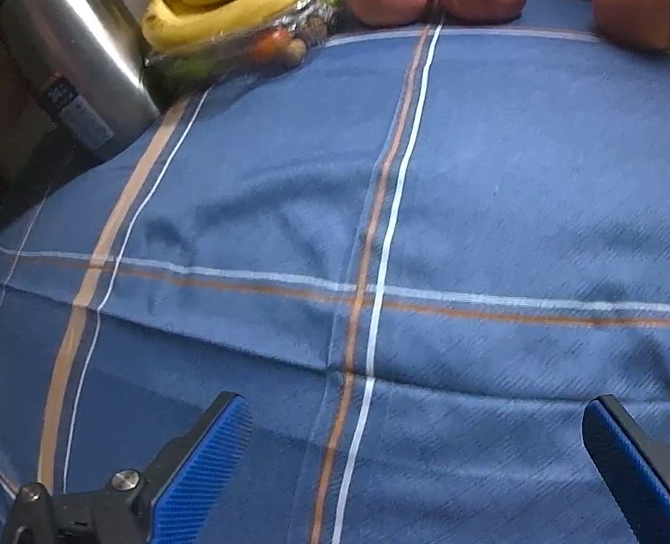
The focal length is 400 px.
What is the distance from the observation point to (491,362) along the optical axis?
6.12 inches

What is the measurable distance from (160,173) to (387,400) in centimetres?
25.4

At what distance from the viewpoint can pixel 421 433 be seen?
6.03 inches

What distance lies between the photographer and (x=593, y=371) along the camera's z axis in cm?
13.8

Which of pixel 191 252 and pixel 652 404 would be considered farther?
pixel 191 252

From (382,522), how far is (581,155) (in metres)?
0.210

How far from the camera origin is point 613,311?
0.144 metres

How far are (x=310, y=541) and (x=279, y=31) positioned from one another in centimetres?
33.7

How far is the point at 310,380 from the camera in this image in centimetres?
18.0

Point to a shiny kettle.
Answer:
(75, 40)

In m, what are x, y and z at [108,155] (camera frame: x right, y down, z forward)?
(-0.237, -0.116, 0.350)

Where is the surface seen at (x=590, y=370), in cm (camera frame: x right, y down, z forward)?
(10.5, 4.2, 13.8)

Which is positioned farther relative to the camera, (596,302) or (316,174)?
(316,174)

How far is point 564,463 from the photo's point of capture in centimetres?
12.6

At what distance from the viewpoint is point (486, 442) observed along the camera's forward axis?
0.467 ft

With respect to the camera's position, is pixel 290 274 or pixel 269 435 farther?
pixel 290 274

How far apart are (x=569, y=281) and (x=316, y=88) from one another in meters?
0.224

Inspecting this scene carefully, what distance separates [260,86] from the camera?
30.7 centimetres
